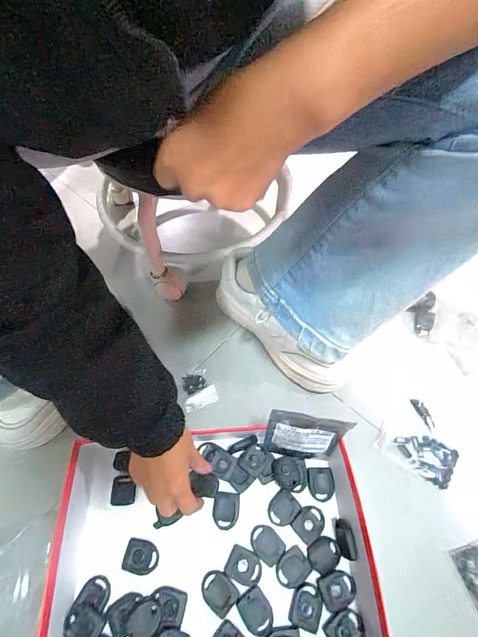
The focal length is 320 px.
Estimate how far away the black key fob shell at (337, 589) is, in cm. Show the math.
Edges: (331, 572), (346, 608)
True span: about 4.3 cm
Span in the image = sqrt((346 - 331)^2 + (608 - 572)^2) = 39 px
Depth = focal length * true span / span in the image = 320 * 4.3 / 39 = 35.3 cm
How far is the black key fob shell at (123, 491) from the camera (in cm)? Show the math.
Edges: (123, 475), (123, 506)
True span: about 3.9 cm
Span in the image = 506 - 475 = 31 px
Depth = focal length * true span / span in the image = 320 * 3.9 / 31 = 40.3 cm
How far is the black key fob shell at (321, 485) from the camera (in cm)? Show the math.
Edges: (321, 467), (321, 502)
True span: about 4.4 cm
Span in the image = 502 - 467 = 35 px
Depth = focal length * true span / span in the image = 320 * 4.4 / 35 = 40.2 cm
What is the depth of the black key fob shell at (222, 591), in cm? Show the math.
Edges: (204, 577), (233, 606)
True span: about 4.4 cm
Span in the image = sqrt((233 - 204)^2 + (606 - 577)^2) = 41 px
Depth = focal length * true span / span in the image = 320 * 4.4 / 41 = 34.3 cm
